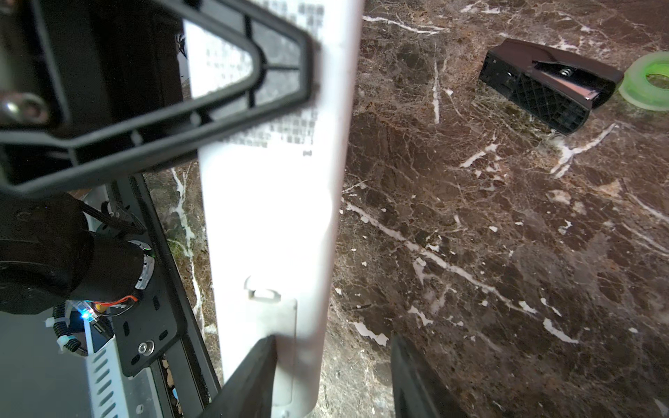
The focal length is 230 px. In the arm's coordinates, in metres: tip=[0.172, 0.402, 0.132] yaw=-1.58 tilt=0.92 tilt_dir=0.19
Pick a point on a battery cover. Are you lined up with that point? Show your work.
Battery cover: pixel (286, 326)
Spot straight below the gripper: (365, 340)
Gap right in the picture ~ -0.015 m
Gap up in the picture ~ 0.009 m
Picture right, in the arm's axes = (cos(yaw), sin(yaw)) = (cos(-1.58), sin(-1.58)) = (-0.009, -1.000)
Picture up, in the arm's axes = (-sin(yaw), cos(yaw)) = (1.000, -0.009)
Move = gap right * picture right + gap up * picture up = -0.015 * (-0.009, -1.000) + 0.009 * (1.000, -0.009) = (0.009, 0.015) m
New position = tip + move = (0.172, 0.402) + (0.009, 0.015) = (0.181, 0.417) m
Distance to move = sqrt(0.009**2 + 0.015**2) = 0.017 m
Lined up (within 0.02 m)? 0.017 < 0.02, so yes
